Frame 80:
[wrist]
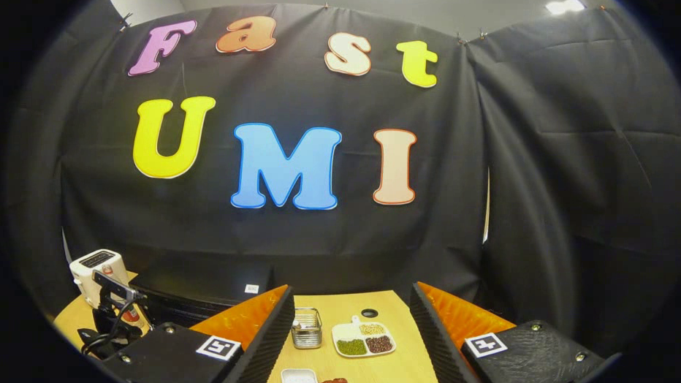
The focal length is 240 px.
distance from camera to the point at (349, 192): 772 mm
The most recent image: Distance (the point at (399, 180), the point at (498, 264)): 514 mm
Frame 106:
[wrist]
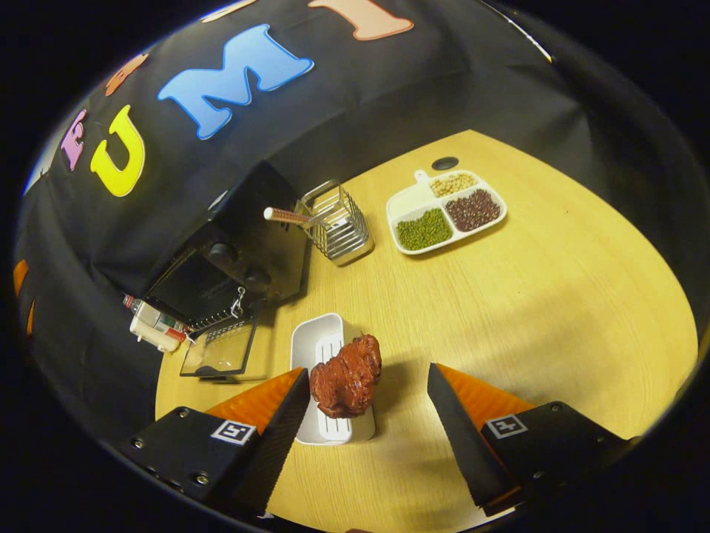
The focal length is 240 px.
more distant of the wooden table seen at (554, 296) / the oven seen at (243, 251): The oven
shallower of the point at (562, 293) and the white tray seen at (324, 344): The point at (562, 293)
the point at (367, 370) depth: 150 mm
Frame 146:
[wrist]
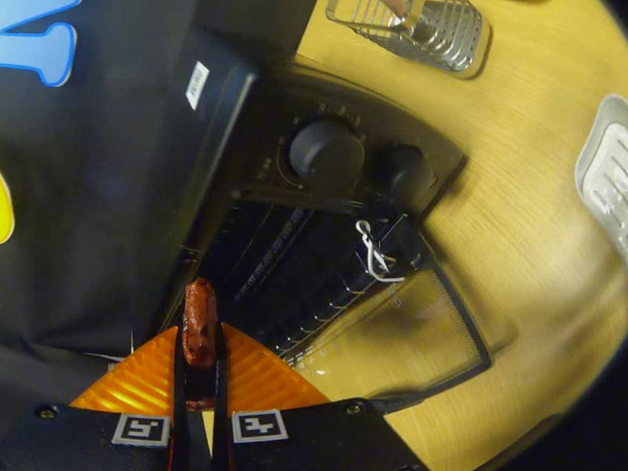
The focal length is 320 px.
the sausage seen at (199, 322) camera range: 108 mm
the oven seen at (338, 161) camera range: 143 mm
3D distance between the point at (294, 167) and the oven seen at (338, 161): 22 mm
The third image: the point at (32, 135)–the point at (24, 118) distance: 36 mm
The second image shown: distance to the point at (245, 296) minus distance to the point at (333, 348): 102 mm
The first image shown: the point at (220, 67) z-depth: 634 mm
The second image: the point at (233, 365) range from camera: 295 mm
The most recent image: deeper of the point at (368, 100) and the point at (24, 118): The point at (24, 118)
